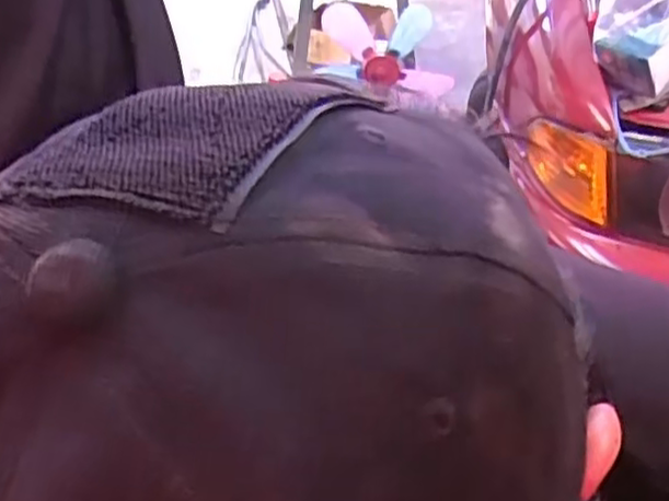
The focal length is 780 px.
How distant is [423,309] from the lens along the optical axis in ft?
0.480

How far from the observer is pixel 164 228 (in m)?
0.145

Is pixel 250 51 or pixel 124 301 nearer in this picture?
pixel 124 301

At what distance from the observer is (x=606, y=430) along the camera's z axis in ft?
0.713

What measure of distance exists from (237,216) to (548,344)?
7.2cm

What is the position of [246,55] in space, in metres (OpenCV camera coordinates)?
(-0.300, -0.690, 2.788)

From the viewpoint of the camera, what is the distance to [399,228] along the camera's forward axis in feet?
0.503

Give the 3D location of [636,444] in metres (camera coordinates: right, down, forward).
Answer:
(0.134, 0.086, 0.332)

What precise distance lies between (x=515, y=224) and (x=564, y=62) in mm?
1271

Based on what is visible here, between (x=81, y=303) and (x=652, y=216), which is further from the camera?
(x=652, y=216)

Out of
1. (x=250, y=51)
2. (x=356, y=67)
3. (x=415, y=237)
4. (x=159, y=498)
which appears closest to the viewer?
(x=159, y=498)

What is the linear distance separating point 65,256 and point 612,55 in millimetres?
963

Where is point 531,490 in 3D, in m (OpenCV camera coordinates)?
(0.041, 0.050, 0.159)

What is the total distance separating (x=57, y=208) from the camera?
154 millimetres

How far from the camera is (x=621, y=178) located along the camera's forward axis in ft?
3.122

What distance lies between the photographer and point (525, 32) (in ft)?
3.888

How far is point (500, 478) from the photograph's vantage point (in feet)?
0.499

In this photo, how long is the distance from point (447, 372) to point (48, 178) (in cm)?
8.5

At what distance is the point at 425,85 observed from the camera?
59.35 inches

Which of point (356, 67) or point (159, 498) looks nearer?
point (159, 498)

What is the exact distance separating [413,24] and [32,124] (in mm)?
1007

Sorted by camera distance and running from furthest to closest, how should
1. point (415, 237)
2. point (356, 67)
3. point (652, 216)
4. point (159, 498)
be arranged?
point (356, 67) > point (652, 216) > point (415, 237) > point (159, 498)

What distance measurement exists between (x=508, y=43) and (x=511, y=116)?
296mm
